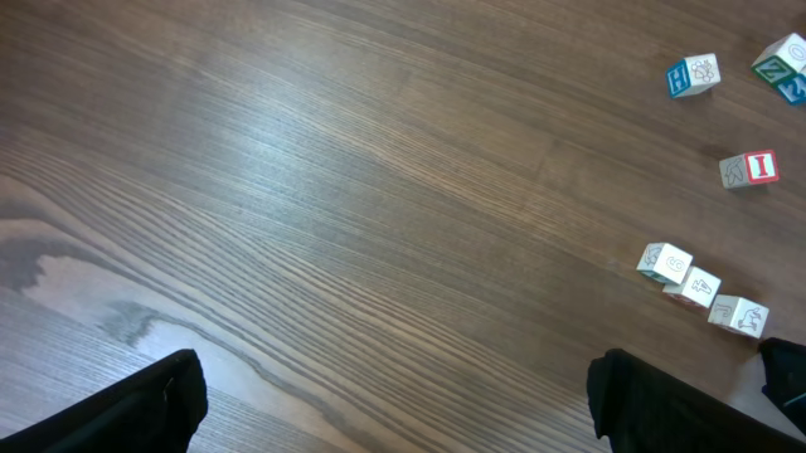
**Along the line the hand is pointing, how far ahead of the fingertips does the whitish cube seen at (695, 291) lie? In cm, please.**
About 24.7 centimetres.

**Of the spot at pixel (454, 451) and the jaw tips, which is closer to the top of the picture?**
The jaw tips.

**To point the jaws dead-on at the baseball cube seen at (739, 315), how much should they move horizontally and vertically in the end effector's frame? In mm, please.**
Right by 314 millimetres, then down by 167 millimetres.

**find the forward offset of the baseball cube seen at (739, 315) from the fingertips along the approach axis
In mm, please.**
About 233 millimetres.

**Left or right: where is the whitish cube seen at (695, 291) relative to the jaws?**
Right.

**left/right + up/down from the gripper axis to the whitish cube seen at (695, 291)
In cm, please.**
Right by 27.7 centimetres, then down by 15.0 centimetres.

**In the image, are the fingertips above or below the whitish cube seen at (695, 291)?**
Below.

